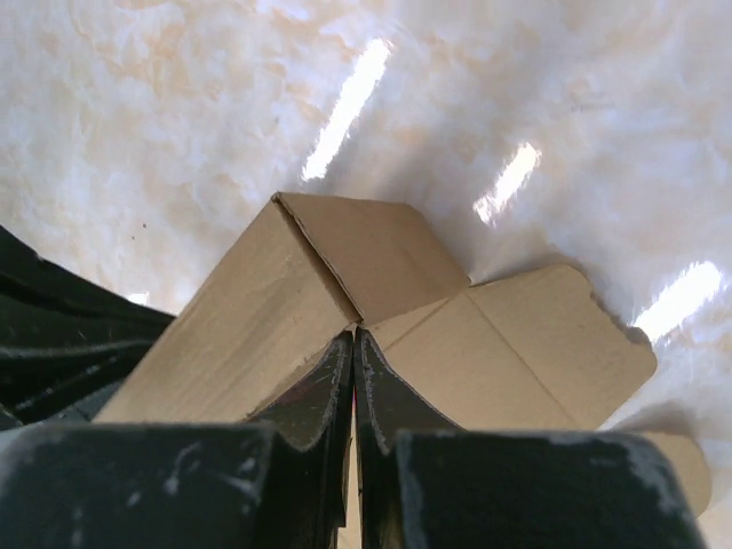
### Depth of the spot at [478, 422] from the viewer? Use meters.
Looks like 0.220 meters.

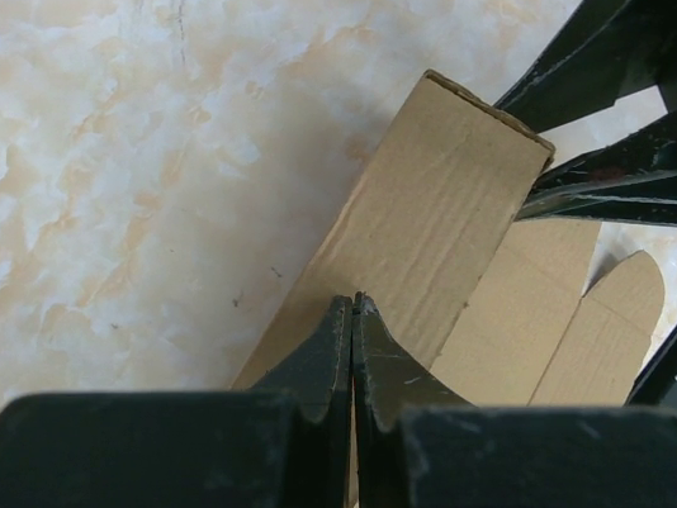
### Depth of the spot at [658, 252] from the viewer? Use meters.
Looks like 0.288 meters.

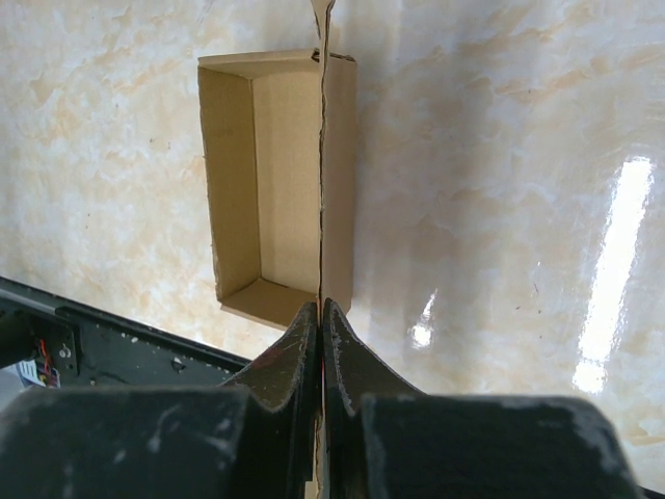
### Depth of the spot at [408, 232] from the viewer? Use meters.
Looks like 0.297 meters.

